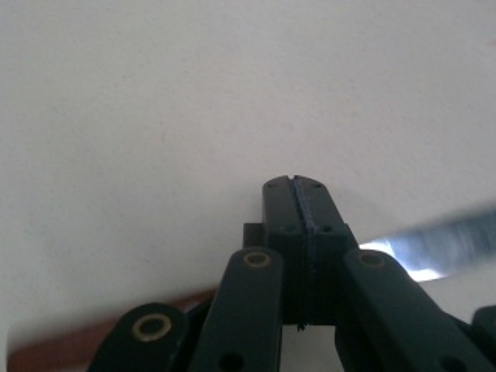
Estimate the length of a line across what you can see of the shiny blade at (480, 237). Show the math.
Physical size ≈ 1.5 cm
Edges: (474, 213), (486, 259)
Size in the image = √((486 - 474)² + (259 - 213)²) = 48 px
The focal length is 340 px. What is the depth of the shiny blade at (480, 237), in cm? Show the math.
Distance from the camera = focal length × physical size / size in the image = 340 × 1.5 / 48 = 10.6 cm
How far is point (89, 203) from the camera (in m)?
0.126
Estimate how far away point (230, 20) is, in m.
0.141
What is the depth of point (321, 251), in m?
0.075
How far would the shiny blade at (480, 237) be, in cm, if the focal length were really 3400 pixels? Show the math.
Distance from the camera = focal length × physical size / size in the image = 3400 × 1.5 / 48 = 106.2 cm
